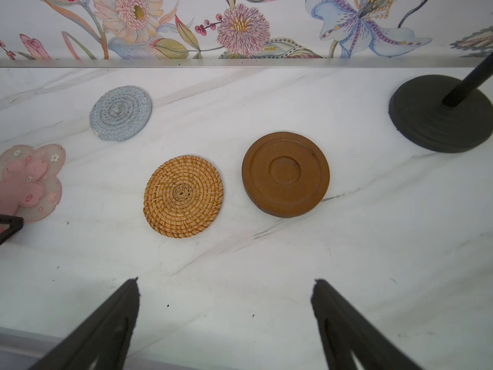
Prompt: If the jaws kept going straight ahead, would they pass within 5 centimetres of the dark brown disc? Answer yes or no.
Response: No

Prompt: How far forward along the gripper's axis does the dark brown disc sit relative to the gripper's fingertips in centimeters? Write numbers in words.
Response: Eighteen centimetres

